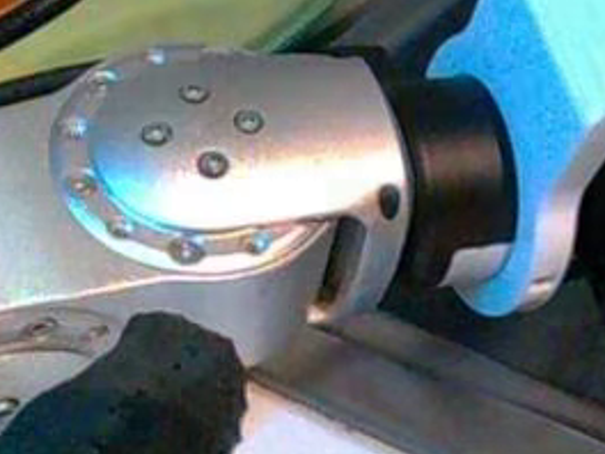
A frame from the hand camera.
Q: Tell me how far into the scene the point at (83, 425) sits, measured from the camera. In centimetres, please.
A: 7.8 centimetres.
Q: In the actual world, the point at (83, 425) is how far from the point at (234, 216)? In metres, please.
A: 0.088 metres.
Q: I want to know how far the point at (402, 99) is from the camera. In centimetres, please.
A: 18.7 centimetres.
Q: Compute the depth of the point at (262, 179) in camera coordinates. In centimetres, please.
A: 16.8 centimetres.
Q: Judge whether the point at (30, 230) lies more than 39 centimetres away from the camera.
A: No.
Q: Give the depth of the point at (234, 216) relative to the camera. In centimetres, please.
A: 16.4 centimetres.
